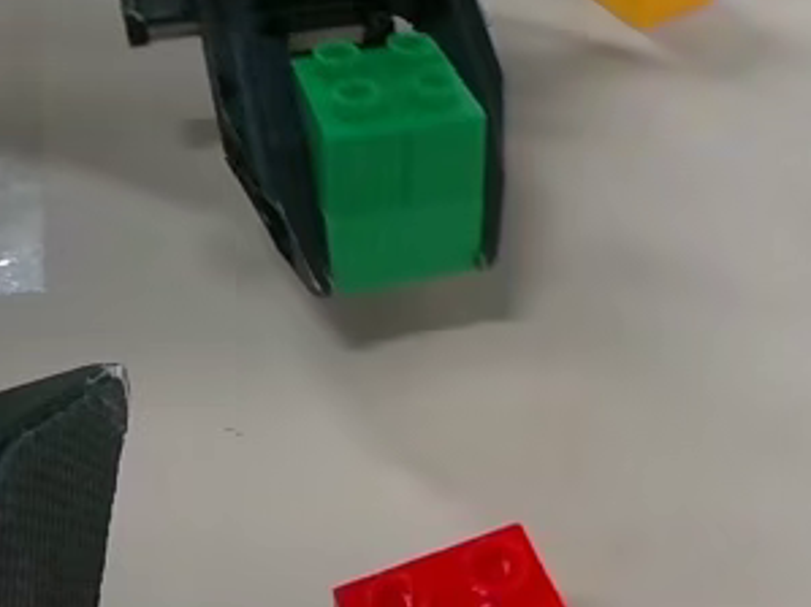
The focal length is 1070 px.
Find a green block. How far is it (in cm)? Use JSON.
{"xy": [394, 123], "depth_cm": 19.6}
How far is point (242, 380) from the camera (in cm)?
21.6
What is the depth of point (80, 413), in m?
0.087
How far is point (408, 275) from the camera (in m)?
0.215
